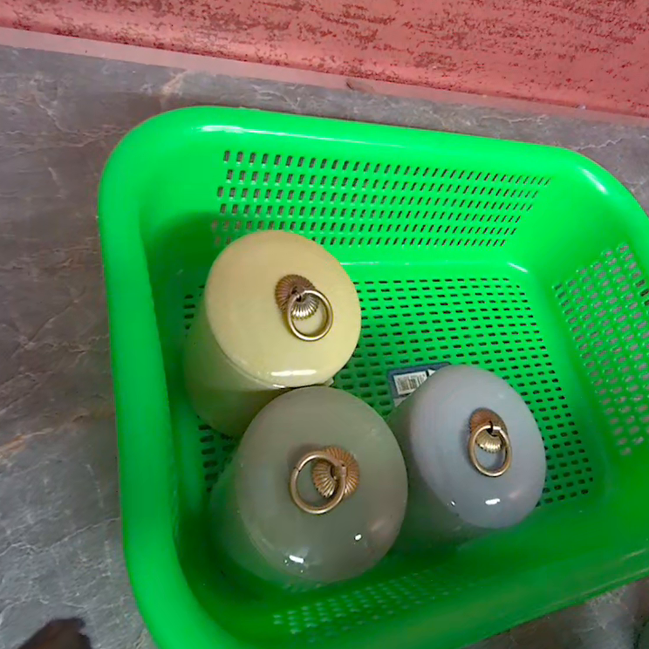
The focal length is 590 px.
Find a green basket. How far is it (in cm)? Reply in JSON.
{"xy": [504, 257], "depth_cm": 49.4}
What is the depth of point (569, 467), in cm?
43.1
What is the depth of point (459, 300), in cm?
46.0
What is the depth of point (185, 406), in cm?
33.4
